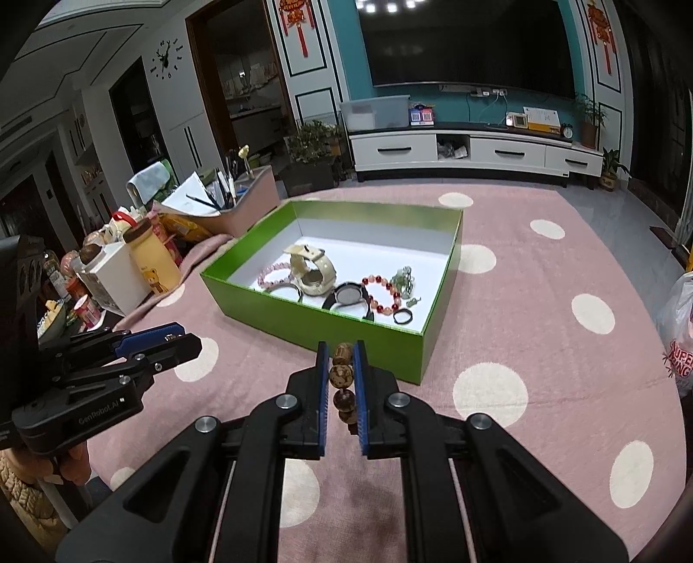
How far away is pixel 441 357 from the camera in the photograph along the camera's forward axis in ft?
0.781

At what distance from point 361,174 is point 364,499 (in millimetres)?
1989

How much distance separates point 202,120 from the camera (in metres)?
2.070

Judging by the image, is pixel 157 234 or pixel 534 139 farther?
pixel 534 139

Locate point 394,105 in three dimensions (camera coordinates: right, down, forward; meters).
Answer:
(0.347, -1.171, 1.479)

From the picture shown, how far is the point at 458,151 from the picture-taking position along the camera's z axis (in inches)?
63.38

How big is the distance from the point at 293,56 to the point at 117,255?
212.2 centimetres

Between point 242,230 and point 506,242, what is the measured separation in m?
0.505

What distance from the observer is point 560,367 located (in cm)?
18.7

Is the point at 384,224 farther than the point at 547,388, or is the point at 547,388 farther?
the point at 384,224

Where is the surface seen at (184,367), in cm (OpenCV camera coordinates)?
(-19.9, 10.8, 28.1)

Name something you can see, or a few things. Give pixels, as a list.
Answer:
- bead bracelet (341, 376)

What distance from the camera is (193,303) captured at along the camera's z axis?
1.259ft

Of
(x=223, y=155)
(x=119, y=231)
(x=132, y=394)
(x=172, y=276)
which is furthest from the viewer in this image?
(x=223, y=155)

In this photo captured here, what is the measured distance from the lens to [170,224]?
471 mm

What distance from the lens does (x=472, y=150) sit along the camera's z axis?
1513mm

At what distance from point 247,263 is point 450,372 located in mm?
303

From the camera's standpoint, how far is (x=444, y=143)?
1.622 meters
